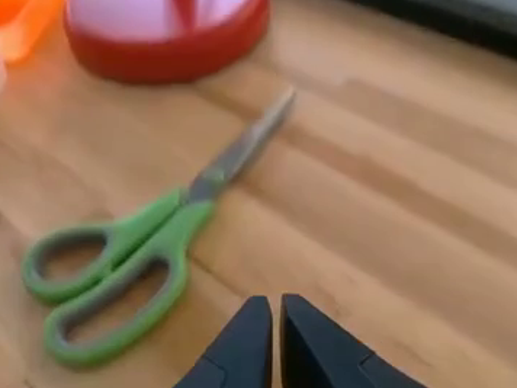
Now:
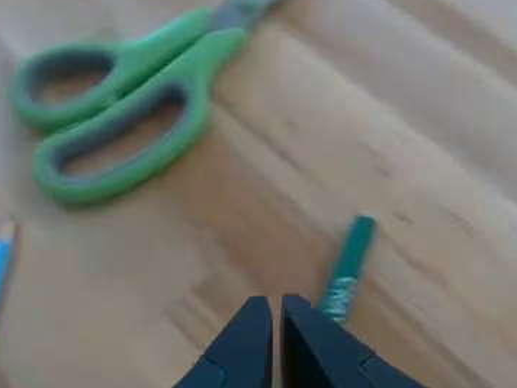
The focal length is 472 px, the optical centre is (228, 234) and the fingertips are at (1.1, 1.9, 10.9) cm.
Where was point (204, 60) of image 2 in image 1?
[181, 230]
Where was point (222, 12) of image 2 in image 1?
[194, 187]
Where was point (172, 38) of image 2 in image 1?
[154, 213]
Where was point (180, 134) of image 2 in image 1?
[165, 296]
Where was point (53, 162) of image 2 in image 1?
[60, 330]
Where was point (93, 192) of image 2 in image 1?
[95, 355]
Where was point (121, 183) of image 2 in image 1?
[118, 345]
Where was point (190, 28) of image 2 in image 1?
[169, 203]
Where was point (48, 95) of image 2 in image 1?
[54, 271]
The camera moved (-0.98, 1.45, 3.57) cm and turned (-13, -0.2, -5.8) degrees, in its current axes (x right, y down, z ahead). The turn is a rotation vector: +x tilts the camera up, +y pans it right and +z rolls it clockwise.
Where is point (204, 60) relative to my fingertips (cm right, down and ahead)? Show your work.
In image 1: (181, 230)
Lens distortion: small
Corrected for the turn = (181, 230) rotated by (13, 0.2, 5.8) degrees = (188, 116)
Disparity in y = 116 − 60 = 56 px
Pixels from centre = 116 − 234 = -118 px
Depth = (focal length × move down − pixels from centre × move ahead) ÷ disparity = (472 × 1.45 − (-118) × 3.57) ÷ 56 = (684.4 − (-421.26)) ÷ 56 = 1105.66 ÷ 56 = 19.7 cm
Right of the camera = (x − centre x) × depth ÷ focal length = (204 − 228) × 19.7 ÷ 472 = -1.0 cm
Down from the camera = (y − centre y) × depth ÷ focal length = (60 − 234) × 19.7 ÷ 472 = -7.3 cm
From the fingertips = (right, down, depth) − fingertips = (-1.0, -7.3, 19.7) − (1.1, 1.9, 10.9) = (-2.1, -9.2, 8.8) cm
Between the fingers? no
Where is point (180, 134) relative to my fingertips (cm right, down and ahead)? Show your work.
In image 1: (165, 296)
Lens distortion: small
Corrected for the turn = (165, 296) rotated by (13, 0.2, 5.8) degrees = (166, 182)
Disparity in y = 182 − 134 = 48 px
Pixels from centre = 182 − 234 = -52 px
Depth = (focal length × move down − pixels from centre × move ahead) ÷ disparity = (472 × 1.45 − (-52) × 3.57) ÷ 48 = (684.4 − (-185.64)) ÷ 48 = 870.04 ÷ 48 = 18.1 cm
Right of the camera = (x − centre x) × depth ÷ focal length = (180 − 228) × 18.1 ÷ 472 = -1.8 cm
Down from the camera = (y − centre y) × depth ÷ focal length = (134 − 234) × 18.1 ÷ 472 = -3.8 cm
From the fingertips = (right, down, depth) − fingertips = (-1.8, -3.8, 18.1) − (1.1, 1.9, 10.9) = (-2.9, -5.7, 7.2) cm
Between the fingers? no
